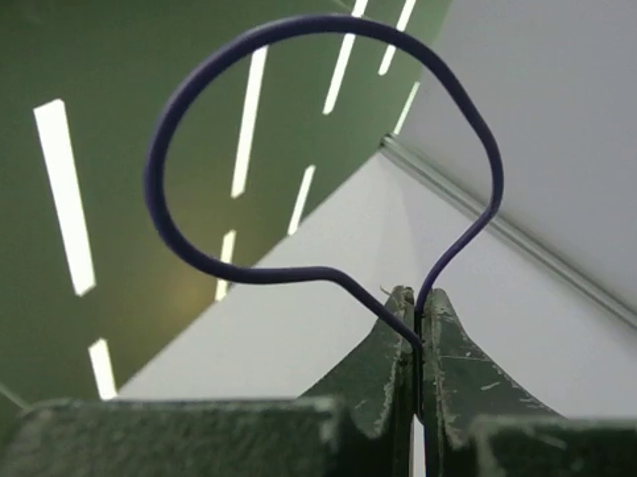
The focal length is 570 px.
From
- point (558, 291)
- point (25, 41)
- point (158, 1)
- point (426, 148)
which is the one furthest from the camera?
point (158, 1)

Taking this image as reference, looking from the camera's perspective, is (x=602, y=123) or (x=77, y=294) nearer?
(x=602, y=123)

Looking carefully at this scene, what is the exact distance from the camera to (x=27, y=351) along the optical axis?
1260mm

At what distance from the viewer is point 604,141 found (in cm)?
77.4

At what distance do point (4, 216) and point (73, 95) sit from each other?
0.37 m

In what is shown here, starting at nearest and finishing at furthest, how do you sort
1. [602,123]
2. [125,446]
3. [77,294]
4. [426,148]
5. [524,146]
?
[125,446] < [602,123] < [524,146] < [426,148] < [77,294]

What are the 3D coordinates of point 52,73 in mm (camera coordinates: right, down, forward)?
(-660, -419, 1563)

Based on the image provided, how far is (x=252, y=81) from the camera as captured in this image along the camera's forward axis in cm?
212.0

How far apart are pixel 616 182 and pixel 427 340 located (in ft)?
2.69

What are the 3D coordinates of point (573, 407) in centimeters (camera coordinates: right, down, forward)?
(38.7, 26.0, 81.7)

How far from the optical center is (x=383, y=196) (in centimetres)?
98.7

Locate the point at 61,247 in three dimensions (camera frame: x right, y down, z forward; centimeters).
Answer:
(-56.4, 1.8, 138.9)

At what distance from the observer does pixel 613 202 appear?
0.82 meters

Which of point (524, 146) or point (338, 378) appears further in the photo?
point (524, 146)

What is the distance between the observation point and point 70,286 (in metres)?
1.37

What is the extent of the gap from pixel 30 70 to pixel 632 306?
4.909ft

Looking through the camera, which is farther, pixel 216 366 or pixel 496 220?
pixel 496 220

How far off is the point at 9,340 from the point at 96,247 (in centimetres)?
26.9

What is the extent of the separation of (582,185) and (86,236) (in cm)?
110.4

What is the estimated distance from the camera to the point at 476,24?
0.80 m

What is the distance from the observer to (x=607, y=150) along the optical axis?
77.7cm

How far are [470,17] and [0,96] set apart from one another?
1181 mm

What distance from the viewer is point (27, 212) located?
54.45 inches
